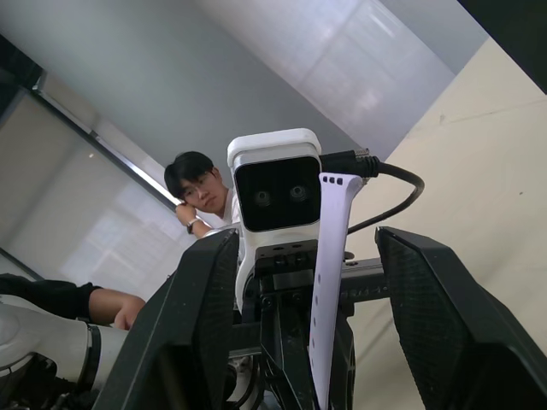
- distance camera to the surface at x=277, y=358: 12.7 cm
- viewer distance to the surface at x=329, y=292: 9.0 cm
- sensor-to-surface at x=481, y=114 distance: 44.4 cm
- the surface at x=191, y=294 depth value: 6.4 cm
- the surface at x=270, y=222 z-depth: 17.2 cm
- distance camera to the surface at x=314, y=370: 9.8 cm
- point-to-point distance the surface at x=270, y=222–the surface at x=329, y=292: 8.5 cm
